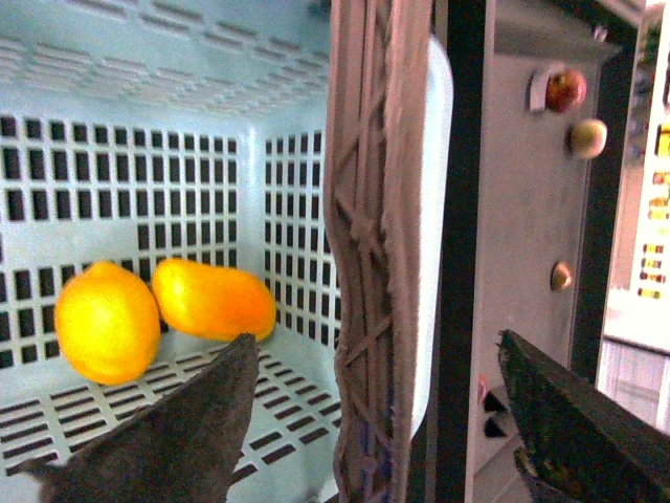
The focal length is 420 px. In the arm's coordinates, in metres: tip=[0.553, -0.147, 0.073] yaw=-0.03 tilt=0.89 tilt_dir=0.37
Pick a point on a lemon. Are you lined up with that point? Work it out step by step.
Lemon: at (108, 329)
Where the gripper would land if it went straight down: (29, 223)
Offset right in the image ≈ 0.025 m
Offset up in the image ≈ -0.069 m
Image right, in the arm's axes = (cos(yaw), sin(yaw)) = (cos(-0.03), sin(-0.03)) = (1.000, -0.030)
Image up, in the arm's axes = (-sin(yaw), cos(yaw)) = (0.030, 1.000)
Move = offset right * image right + offset up * image up = 0.025 * (1.000, -0.030) + (-0.069) * (0.030, 1.000) = (0.023, -0.070) m
New position = tip + move = (0.553, -0.147) + (0.023, -0.070) = (0.576, -0.217) m
Length of the move = sqrt(0.023^2 + (-0.070)^2) = 0.074 m
Lined up (within 0.02 m)? 0.074 >= 0.02, so no
